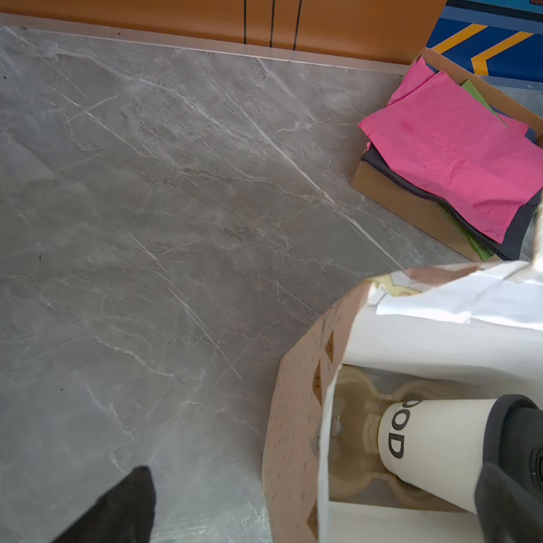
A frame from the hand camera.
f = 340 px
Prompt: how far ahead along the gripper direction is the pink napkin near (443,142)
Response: 40.0 cm

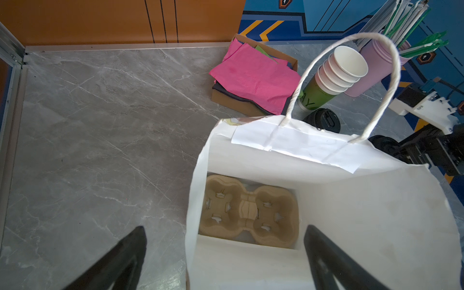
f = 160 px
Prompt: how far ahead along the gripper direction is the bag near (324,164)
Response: 10.6 cm

